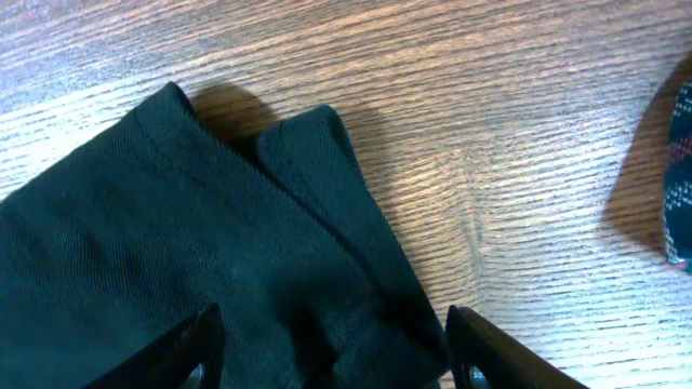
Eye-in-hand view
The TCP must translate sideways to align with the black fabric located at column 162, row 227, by 0.057 metres to the left.
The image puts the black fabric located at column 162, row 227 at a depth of 0.110 metres.
